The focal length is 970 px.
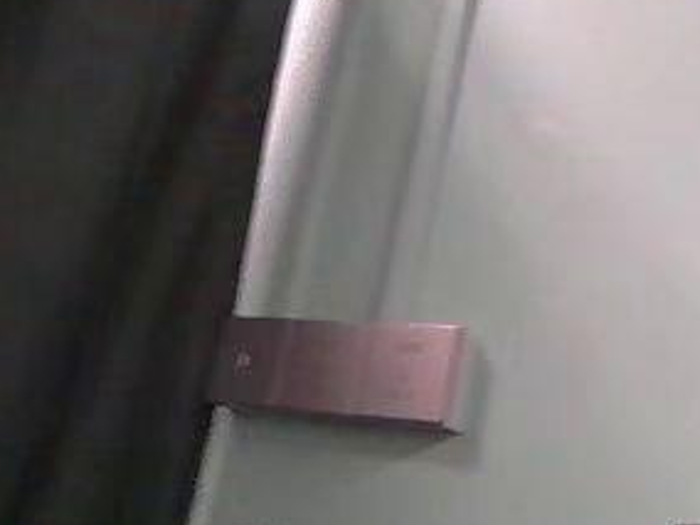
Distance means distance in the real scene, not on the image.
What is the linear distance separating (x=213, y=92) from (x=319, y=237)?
7.33 inches

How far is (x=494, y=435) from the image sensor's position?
2.702 feet

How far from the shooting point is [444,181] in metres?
0.934

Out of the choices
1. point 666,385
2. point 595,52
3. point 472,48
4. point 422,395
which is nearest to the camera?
point 666,385

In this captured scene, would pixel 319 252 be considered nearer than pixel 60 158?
No

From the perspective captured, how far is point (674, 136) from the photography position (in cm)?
82.2

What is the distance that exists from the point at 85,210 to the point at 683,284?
21.15 inches

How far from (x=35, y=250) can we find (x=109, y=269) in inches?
2.81

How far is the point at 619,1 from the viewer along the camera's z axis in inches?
35.14

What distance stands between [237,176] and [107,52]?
0.585 ft

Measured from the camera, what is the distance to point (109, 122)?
930mm

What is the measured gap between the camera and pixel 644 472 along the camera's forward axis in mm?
747

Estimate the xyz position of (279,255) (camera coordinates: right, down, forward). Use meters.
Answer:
(-0.071, -0.009, 1.002)

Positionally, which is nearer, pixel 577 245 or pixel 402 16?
pixel 577 245

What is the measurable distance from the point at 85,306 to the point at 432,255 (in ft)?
1.064

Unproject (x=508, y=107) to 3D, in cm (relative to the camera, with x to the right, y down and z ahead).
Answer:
(15.3, -15.0, 92.1)

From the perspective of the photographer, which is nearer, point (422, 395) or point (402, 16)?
point (422, 395)

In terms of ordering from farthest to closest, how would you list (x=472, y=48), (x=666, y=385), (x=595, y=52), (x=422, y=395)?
(x=472, y=48)
(x=595, y=52)
(x=422, y=395)
(x=666, y=385)

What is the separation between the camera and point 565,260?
0.840 m

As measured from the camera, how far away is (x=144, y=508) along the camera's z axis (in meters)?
0.915

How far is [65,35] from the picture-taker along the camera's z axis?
909 mm

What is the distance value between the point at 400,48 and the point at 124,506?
0.529 metres

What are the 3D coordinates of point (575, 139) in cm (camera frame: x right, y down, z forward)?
(20.6, -11.3, 87.2)
